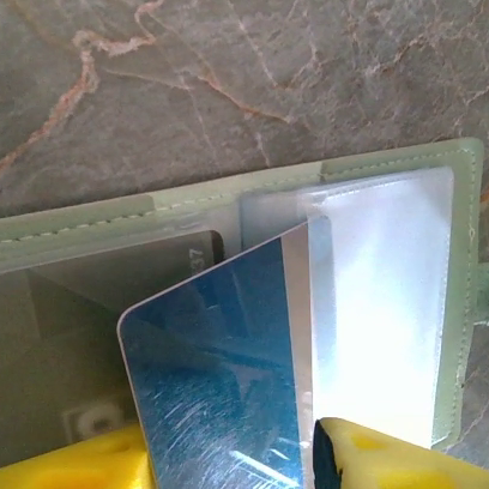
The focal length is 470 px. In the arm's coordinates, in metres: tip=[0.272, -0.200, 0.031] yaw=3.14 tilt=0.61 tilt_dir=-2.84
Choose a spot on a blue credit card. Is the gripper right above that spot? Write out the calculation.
Blue credit card: pixel (216, 376)
Spot straight below the gripper: (241, 444)
Gap right in the image ≈ -0.005 m
Gap up in the image ≈ 0.017 m
Image right, in the arm's axes = (cos(yaw), sin(yaw)) = (cos(3.14), sin(3.14)) = (-1.000, 0.002)
Image up, in the arm's axes = (-sin(yaw), cos(yaw)) = (-0.002, -1.000)
Move = gap right × image right + gap up × image up = -0.005 × (-1.000, 0.002) + 0.017 × (-0.002, -1.000) = (0.005, -0.017) m
Goal = tip + move = (0.272, -0.200) + (0.005, -0.017) = (0.277, -0.217) m
Distance to move = √(0.005² + (-0.017)²) = 0.018 m
Lined up (within 0.02 m)? 0.018 < 0.02, so yes
